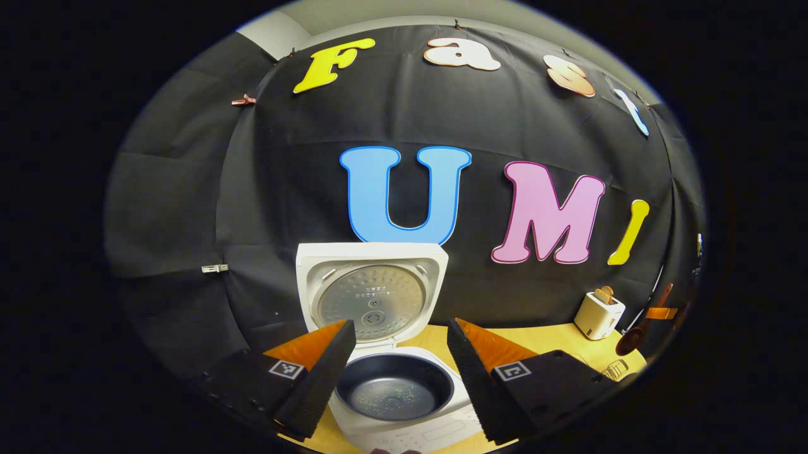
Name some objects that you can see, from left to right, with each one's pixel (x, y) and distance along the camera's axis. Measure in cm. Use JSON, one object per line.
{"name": "blue letter U", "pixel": [368, 168], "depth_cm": 49.4}
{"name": "pink letter M", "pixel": [535, 205], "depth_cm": 43.4}

